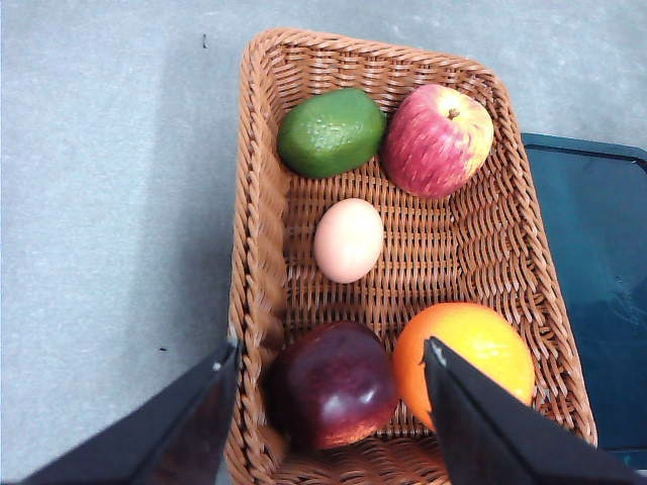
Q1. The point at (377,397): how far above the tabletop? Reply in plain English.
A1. Relative to the tabletop, the height of the point at (377,397) is 2.6 inches.

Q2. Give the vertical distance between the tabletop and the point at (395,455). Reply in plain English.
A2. Relative to the tabletop, the height of the point at (395,455) is 1.3 inches.

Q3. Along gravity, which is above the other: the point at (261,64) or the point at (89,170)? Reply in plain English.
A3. The one that's higher is the point at (261,64).

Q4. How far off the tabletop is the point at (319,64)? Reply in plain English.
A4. Measured up from the tabletop, the point at (319,64) is at 2.0 inches.

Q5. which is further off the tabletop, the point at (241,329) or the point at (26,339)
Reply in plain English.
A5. Of the point at (241,329) and the point at (26,339), the point at (241,329) is higher.

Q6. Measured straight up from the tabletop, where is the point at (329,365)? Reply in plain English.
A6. Measured up from the tabletop, the point at (329,365) is at 2.8 inches.

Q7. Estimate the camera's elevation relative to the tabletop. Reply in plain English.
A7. The camera is 11.7 inches above the tabletop.

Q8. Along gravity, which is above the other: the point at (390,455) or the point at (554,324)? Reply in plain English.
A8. Of the point at (390,455) and the point at (554,324), the point at (554,324) is higher.

